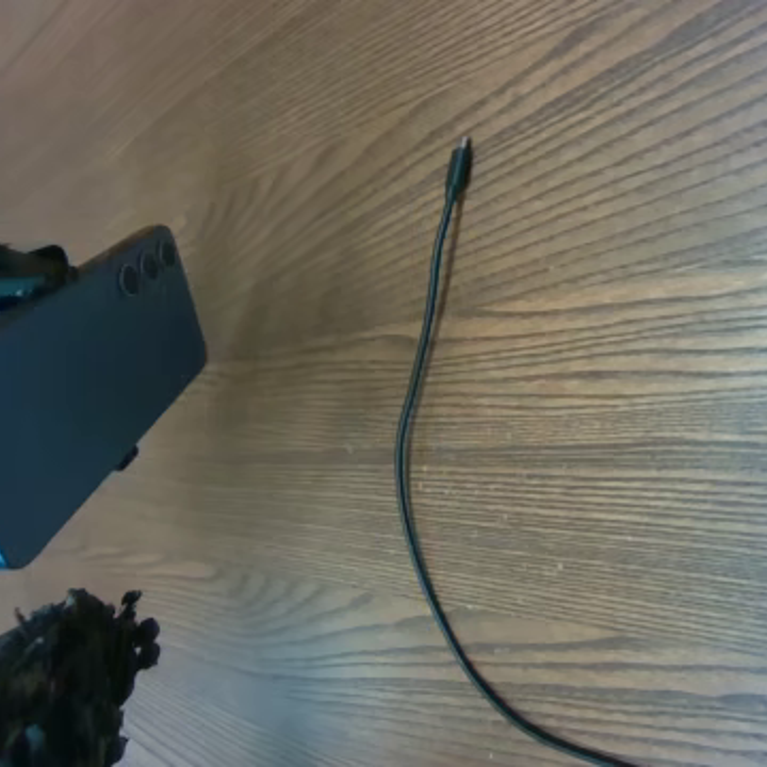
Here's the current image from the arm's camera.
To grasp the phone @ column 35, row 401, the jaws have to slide left.
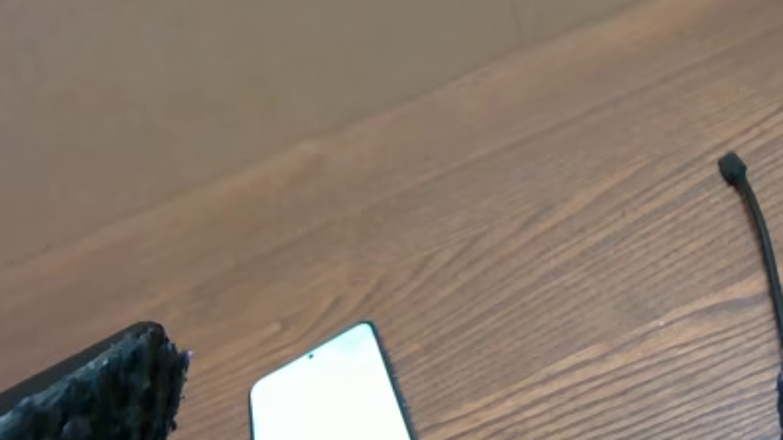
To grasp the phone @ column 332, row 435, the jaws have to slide left.
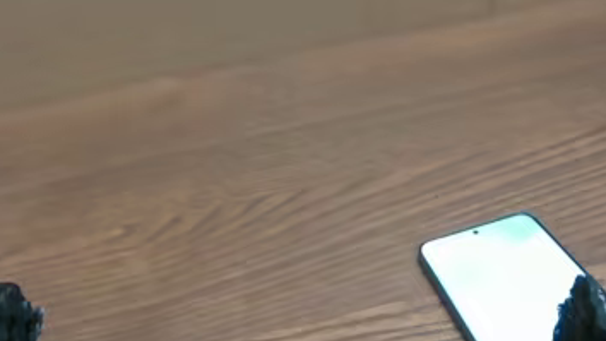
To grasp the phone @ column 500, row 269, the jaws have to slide right.
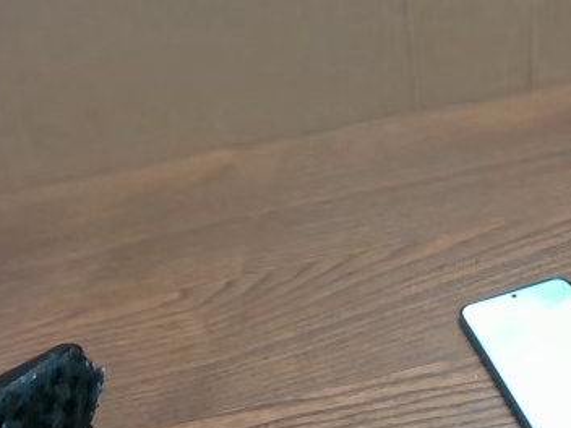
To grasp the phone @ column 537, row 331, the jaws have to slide right.
